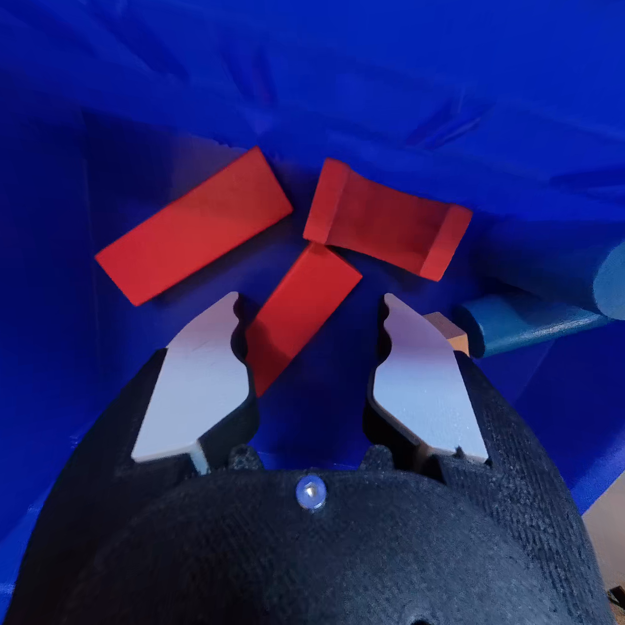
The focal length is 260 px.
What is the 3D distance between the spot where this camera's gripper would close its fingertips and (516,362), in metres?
0.133

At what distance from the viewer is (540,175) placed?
0.077 meters

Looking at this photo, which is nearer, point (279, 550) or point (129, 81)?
point (279, 550)

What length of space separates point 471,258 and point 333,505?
0.444 feet

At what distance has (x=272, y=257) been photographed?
0.138 meters

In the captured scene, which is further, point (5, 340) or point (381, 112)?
point (5, 340)

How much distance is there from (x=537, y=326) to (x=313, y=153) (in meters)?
0.124

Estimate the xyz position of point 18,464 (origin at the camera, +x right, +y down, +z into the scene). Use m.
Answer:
(-0.138, 0.071, 0.123)

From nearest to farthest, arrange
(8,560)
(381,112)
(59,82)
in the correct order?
1. (381,112)
2. (59,82)
3. (8,560)

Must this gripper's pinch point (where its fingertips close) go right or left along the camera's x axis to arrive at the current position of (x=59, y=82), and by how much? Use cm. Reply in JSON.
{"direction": "left", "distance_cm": 8.3}

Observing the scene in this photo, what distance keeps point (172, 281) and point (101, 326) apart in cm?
6.3

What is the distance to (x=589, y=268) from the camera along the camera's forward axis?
0.264ft

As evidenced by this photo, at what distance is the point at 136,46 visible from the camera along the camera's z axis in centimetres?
5.8

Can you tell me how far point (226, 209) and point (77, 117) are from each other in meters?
0.073

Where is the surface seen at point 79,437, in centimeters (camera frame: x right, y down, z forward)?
(-13.7, 7.4, 15.4)

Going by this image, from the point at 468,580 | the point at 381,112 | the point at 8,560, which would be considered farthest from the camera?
the point at 8,560

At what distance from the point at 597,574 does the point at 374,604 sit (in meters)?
0.039

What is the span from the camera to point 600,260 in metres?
0.078

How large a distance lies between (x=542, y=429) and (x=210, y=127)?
0.230 meters

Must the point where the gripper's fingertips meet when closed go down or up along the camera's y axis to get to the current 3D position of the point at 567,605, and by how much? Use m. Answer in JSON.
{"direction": "down", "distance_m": 0.054}

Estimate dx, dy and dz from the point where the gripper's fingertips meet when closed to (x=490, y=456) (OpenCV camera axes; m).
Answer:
(0.041, 0.042, -0.085)

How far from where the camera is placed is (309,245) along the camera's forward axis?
0.400 feet

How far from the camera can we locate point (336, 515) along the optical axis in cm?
4.7

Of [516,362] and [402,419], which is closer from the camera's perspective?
[402,419]

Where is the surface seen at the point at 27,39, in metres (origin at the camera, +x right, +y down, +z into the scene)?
(-0.071, -0.068, 0.065)

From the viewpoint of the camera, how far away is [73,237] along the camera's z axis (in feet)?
0.405

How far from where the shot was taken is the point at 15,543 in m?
0.122
